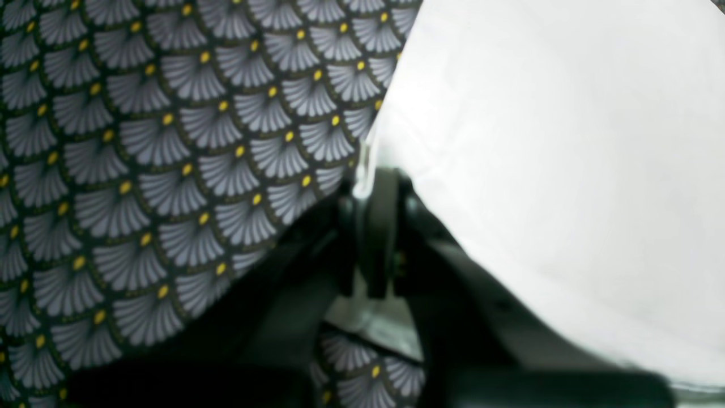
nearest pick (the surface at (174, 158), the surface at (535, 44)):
the surface at (174, 158)
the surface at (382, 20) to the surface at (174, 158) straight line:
14.9 centimetres
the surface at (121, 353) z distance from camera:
14.4 centimetres
